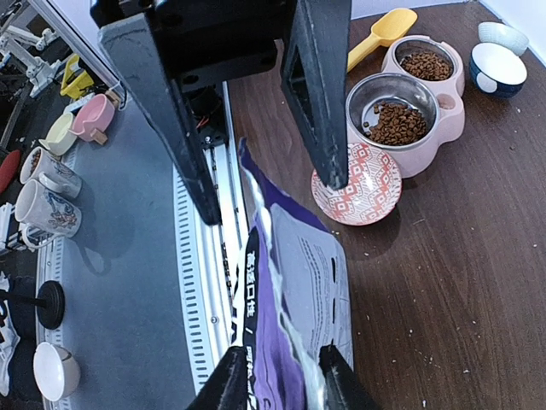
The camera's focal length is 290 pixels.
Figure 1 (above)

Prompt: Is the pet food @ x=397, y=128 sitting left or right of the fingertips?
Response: right

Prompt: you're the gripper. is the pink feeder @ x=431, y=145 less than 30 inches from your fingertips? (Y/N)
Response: Y

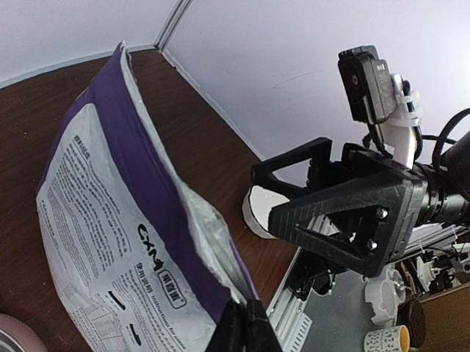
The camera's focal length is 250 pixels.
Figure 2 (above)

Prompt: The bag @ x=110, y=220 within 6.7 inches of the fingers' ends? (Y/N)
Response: Y

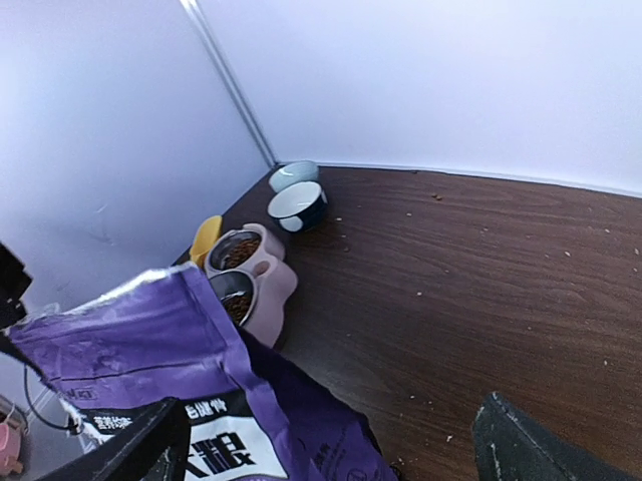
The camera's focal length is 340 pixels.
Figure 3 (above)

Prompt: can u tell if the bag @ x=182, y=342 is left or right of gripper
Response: left

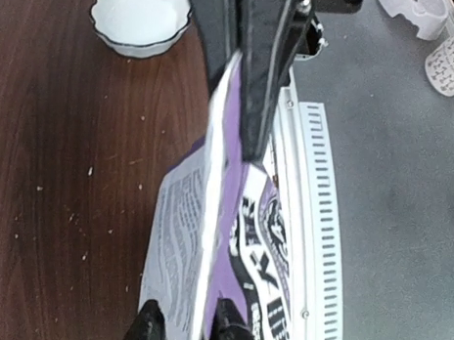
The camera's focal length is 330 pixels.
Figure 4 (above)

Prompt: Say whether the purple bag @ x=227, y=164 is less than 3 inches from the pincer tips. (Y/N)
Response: Y

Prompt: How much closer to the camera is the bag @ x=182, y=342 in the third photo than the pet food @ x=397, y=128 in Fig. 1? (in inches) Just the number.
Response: 10.4

